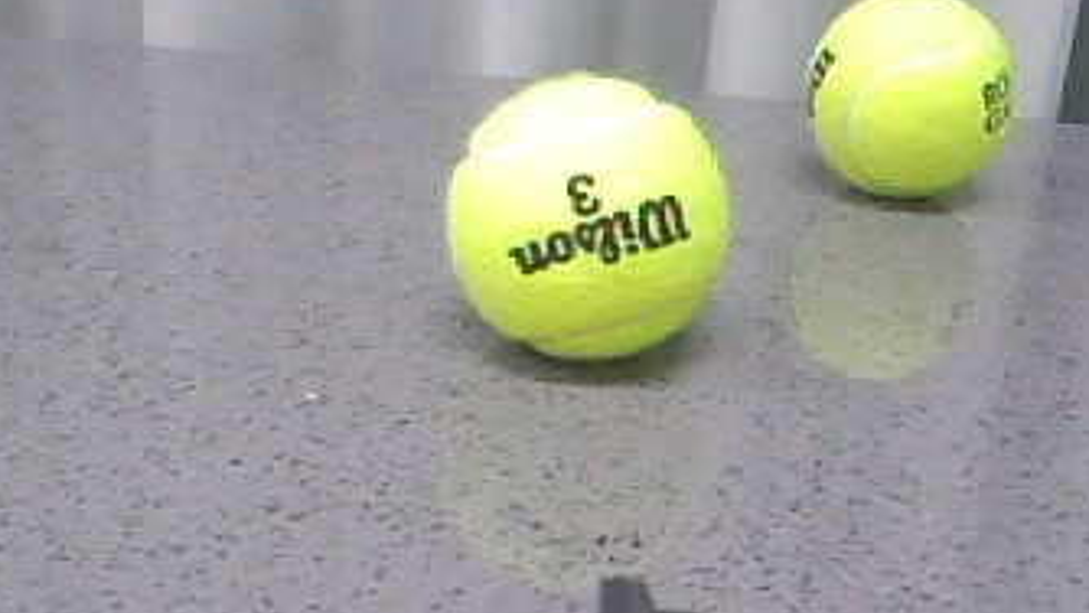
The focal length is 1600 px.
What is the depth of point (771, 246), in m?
0.480
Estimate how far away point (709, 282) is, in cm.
37.1
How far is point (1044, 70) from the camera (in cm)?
63.1
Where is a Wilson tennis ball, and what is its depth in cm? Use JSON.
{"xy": [588, 220], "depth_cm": 34.9}
